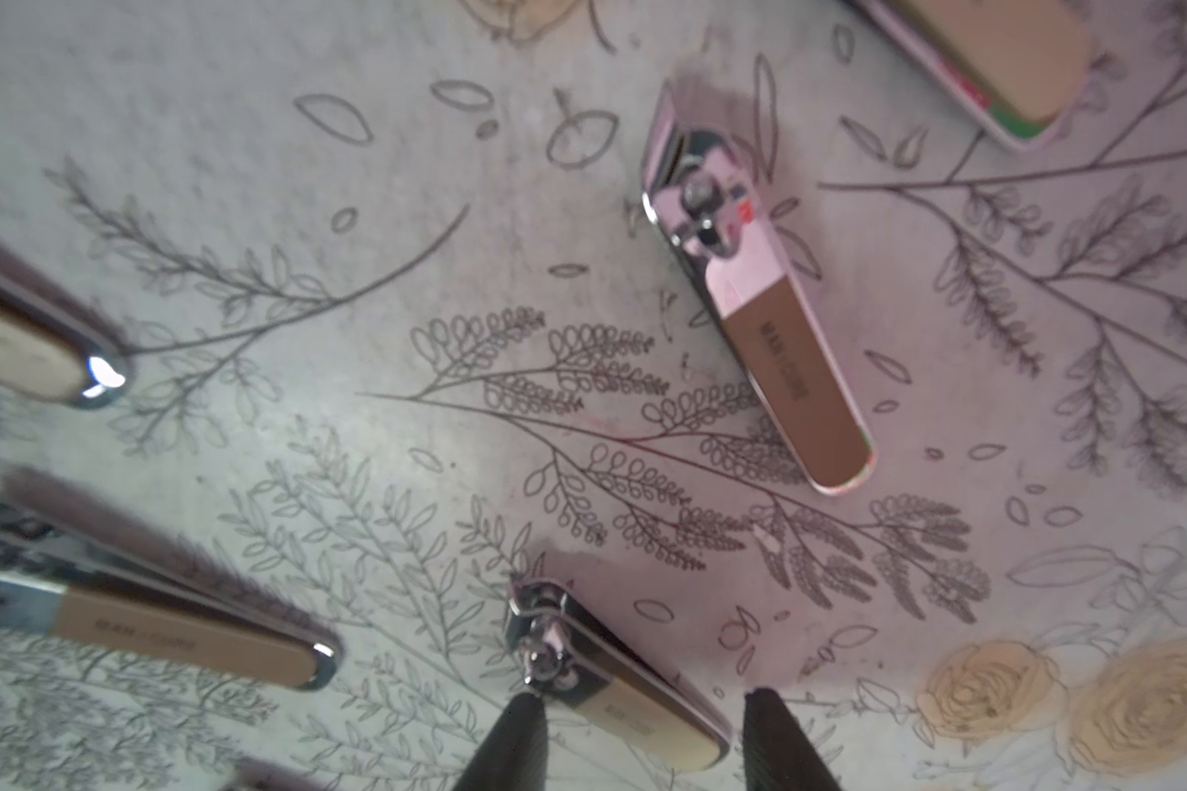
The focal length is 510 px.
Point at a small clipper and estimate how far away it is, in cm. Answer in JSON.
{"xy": [703, 207], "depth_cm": 6.1}
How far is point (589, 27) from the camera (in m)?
0.06
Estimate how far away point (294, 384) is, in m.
0.08
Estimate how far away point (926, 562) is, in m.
0.10
